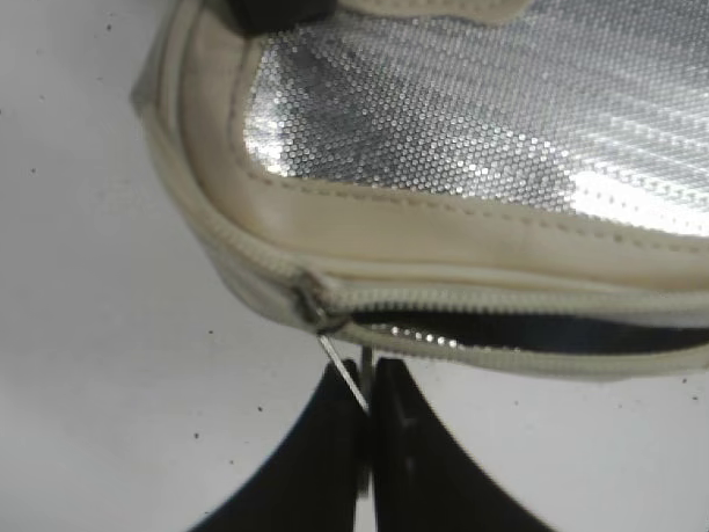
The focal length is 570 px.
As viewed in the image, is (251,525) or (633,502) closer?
(251,525)

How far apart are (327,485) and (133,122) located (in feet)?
0.713

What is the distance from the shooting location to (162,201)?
248 mm

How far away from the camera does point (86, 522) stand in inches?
9.58

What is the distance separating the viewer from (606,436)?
0.813 ft

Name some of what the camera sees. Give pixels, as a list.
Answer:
- slider (312, 305)
- zipper (504, 303)

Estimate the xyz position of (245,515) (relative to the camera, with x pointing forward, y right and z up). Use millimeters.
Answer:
(68, -13, -29)

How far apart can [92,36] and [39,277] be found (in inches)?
4.25

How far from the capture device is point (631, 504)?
247mm

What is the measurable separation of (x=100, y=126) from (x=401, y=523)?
0.765 ft

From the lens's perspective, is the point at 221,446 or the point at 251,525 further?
the point at 221,446

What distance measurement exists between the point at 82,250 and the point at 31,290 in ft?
0.089

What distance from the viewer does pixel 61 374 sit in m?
0.246

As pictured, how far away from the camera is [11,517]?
0.798ft

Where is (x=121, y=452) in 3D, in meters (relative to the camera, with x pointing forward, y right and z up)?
(0.245, -0.099, -0.079)

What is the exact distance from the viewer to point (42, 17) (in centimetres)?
25.1

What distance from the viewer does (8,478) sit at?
244 mm
